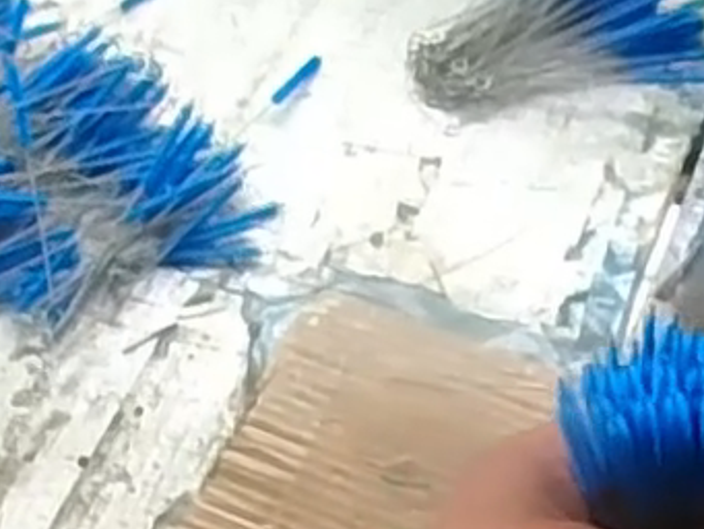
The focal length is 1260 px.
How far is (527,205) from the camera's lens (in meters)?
0.593

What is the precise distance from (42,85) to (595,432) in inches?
13.42

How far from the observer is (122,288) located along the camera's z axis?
561mm

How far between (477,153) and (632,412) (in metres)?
0.258

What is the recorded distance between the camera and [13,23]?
652mm

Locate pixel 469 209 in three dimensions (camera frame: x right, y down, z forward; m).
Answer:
(0.054, -0.025, 0.592)

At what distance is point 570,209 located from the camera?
59.1cm

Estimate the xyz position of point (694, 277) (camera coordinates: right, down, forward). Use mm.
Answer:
(146, 6, 548)

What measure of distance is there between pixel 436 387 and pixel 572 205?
0.400 ft

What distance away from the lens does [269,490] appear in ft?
1.625

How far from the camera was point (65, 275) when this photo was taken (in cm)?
55.9

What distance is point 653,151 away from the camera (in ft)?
2.010

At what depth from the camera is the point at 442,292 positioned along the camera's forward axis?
0.562 m

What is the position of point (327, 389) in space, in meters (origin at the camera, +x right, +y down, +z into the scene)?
(-0.010, 0.052, 0.525)

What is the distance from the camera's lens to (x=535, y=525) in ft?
1.243

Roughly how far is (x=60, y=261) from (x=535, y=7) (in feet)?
0.868
